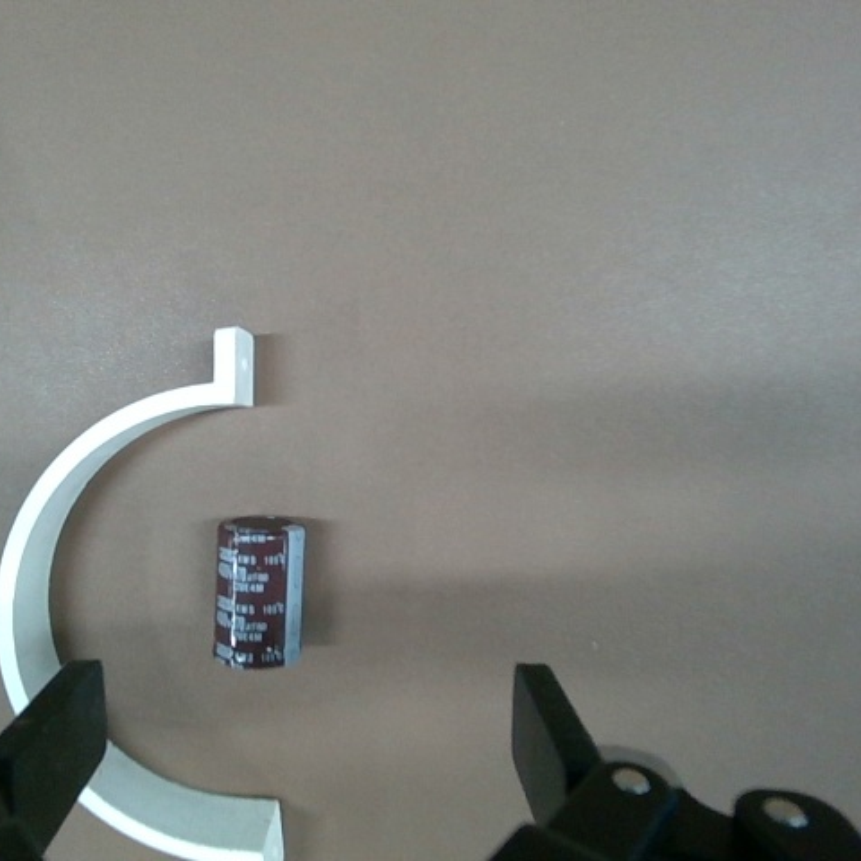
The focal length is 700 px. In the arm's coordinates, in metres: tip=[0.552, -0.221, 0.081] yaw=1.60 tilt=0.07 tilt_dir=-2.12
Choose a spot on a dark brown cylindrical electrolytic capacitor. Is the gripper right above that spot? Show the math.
Dark brown cylindrical electrolytic capacitor: at (260, 547)
Where the gripper would land: (339, 597)
Gap right in the image ~ -0.022 m
Gap up in the image ~ 0.025 m
Image right, in the arm's axes = (cos(yaw), sin(yaw)) = (cos(1.60), sin(1.60)) = (-0.029, 1.000)
Image up, in the arm's axes = (-sin(yaw), cos(yaw)) = (-1.000, -0.029)
Move = gap right * image right + gap up * image up = -0.022 * (-0.029, 1.000) + 0.025 * (-1.000, -0.029) = (-0.024, -0.023) m
New position = tip + move = (0.552, -0.221) + (-0.024, -0.023) = (0.528, -0.244) m
Distance to move = sqrt((-0.024)**2 + (-0.023)**2) = 0.033 m
Lined up (within 0.02 m)? 0.033 >= 0.02, so no
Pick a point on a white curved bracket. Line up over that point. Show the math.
White curved bracket: at (176, 820)
Where the gripper would land: (339, 597)
Gap right in the image ~ -0.058 m
Gap up in the image ~ -0.076 m
Image right, in the arm's axes = (cos(yaw), sin(yaw)) = (cos(1.60), sin(1.60)) = (-0.029, 1.000)
Image up, in the arm's axes = (-sin(yaw), cos(yaw)) = (-1.000, -0.029)
Move = gap right * image right + gap up * image up = -0.058 * (-0.029, 1.000) + (-0.076) * (-1.000, -0.029) = (0.078, -0.056) m
New position = tip + move = (0.552, -0.221) + (0.078, -0.056) = (0.630, -0.277) m
Distance to move = sqrt(0.078**2 + (-0.056)**2) = 0.096 m
Already lined up (within 0.02 m)? 0.096 >= 0.02, so no
